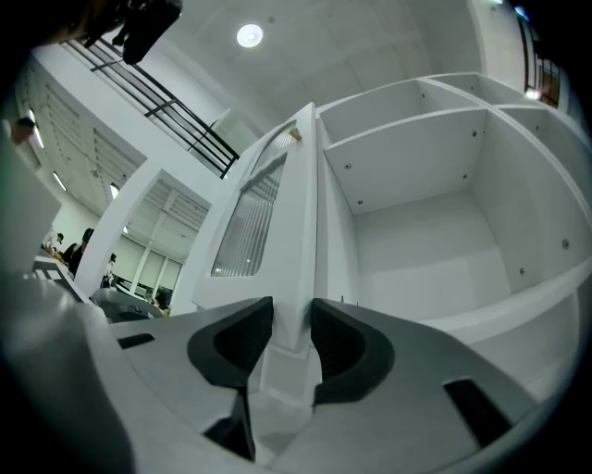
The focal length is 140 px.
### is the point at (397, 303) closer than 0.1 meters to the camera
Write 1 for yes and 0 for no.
0

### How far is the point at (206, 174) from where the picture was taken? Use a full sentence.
From the lens, the point at (206, 174) is about 1.635 meters away.

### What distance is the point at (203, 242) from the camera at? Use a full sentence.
The distance between the lens and the point at (203, 242) is 1.155 meters.

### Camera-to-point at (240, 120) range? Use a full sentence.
The depth at the point at (240, 120) is 2.850 meters.

